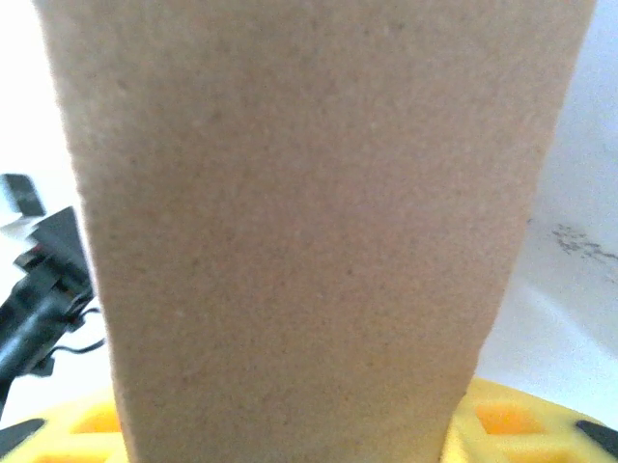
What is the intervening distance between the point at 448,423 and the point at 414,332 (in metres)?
0.018

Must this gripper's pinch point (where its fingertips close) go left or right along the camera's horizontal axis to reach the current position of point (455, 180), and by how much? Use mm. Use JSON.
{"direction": "right", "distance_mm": 19}

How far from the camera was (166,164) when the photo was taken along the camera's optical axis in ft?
0.142

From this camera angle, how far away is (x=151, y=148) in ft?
0.139

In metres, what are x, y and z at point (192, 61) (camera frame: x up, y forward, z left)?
(0.019, 0.041, 0.013)

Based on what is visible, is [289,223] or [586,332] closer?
[289,223]

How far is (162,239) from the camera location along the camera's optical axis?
0.152 ft

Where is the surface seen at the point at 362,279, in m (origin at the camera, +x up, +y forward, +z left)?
(-0.006, 0.054, -0.008)

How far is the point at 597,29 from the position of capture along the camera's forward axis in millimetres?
79

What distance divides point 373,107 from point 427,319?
0.108 feet

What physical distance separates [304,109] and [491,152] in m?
0.026

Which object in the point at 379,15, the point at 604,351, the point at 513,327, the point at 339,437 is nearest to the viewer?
the point at 379,15

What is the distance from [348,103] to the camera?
0.046 meters

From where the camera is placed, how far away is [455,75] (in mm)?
46

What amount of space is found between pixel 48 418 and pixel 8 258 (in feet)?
2.258

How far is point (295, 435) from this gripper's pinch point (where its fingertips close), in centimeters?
3.2

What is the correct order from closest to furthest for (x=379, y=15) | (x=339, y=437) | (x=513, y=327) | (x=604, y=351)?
1. (x=379, y=15)
2. (x=339, y=437)
3. (x=604, y=351)
4. (x=513, y=327)

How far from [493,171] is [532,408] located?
0.044 m

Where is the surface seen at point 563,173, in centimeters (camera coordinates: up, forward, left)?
(1.5, 9.2, -6.2)

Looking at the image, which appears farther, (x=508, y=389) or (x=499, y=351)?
(x=499, y=351)

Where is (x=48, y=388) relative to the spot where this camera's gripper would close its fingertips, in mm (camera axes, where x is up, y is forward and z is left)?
(-216, 525, 427)

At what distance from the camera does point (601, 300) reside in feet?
0.296

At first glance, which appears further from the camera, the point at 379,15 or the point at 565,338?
the point at 565,338

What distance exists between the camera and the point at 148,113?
0.041 meters

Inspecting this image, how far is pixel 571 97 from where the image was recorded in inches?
3.40

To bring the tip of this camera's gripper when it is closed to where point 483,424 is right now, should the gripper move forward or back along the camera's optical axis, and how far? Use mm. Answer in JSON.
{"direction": "back", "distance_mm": 22}
